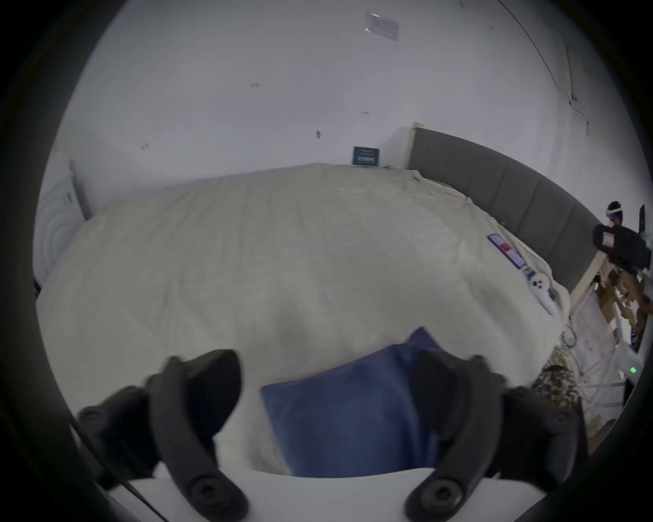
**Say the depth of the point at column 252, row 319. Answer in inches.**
About 10.4 inches.

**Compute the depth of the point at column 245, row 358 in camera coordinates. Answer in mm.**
219 millimetres.

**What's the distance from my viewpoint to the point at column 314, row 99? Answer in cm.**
I'd say 76.2 centimetres.

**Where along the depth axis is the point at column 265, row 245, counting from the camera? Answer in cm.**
Its depth is about 39.1 centimetres.

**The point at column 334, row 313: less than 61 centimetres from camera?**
Yep

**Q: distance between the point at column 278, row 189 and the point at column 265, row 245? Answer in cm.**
About 34.3 centimetres.

